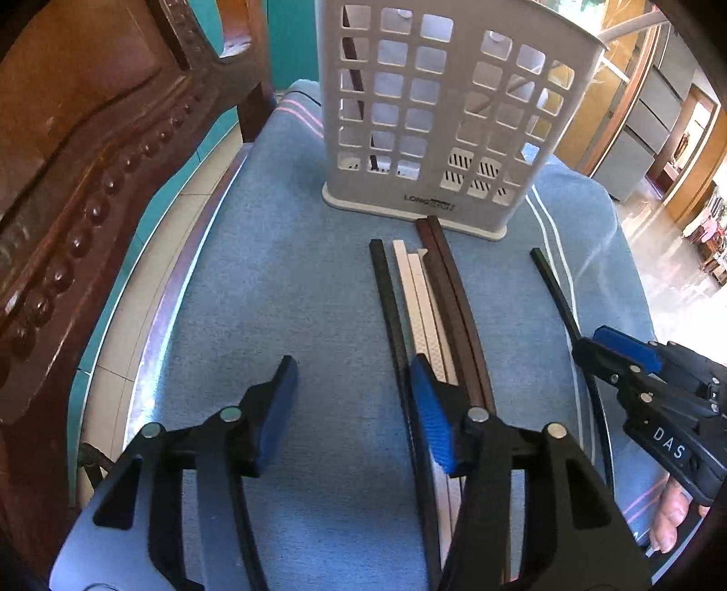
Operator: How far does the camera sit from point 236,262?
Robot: Approx. 13.4 cm
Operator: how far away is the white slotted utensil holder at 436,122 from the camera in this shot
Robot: Approx. 11.0 cm
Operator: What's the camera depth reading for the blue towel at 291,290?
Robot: Approx. 13.2 cm
